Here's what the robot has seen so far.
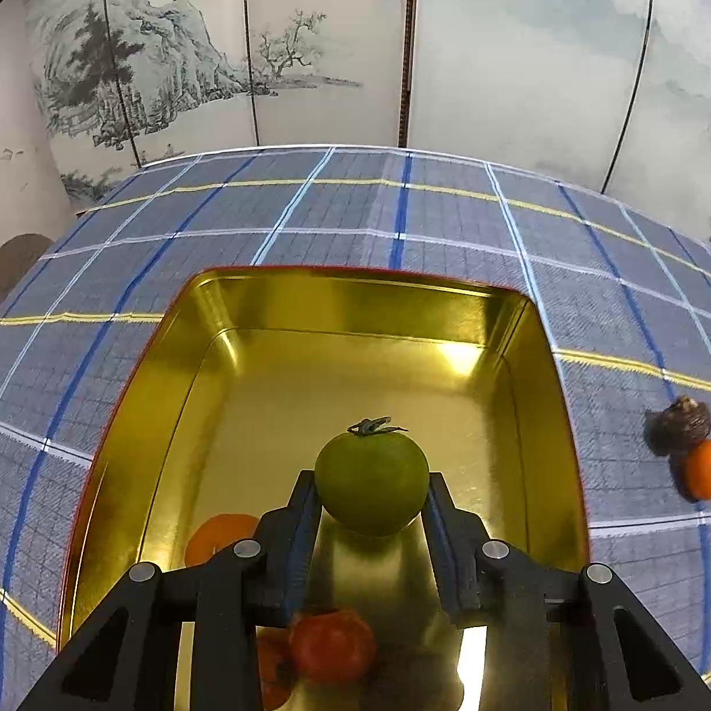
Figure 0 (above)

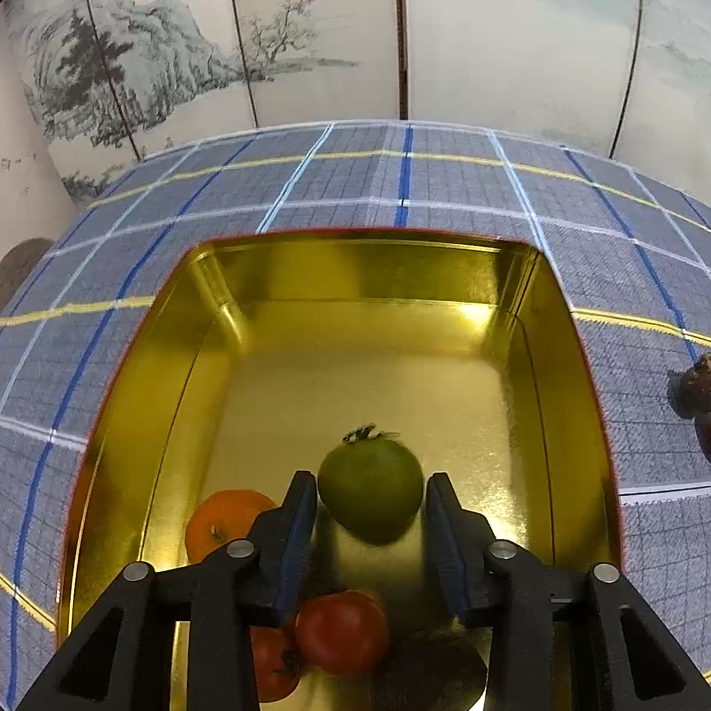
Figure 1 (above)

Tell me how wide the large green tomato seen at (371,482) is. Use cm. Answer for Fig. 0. 3.6
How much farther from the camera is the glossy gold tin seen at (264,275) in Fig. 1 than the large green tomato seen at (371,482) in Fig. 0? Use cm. 7.3
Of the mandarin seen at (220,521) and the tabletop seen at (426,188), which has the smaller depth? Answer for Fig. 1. mandarin
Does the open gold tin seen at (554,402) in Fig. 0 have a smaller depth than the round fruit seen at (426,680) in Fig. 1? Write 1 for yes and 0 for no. 0
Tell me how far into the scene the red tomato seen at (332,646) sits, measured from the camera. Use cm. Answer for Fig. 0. 9.4
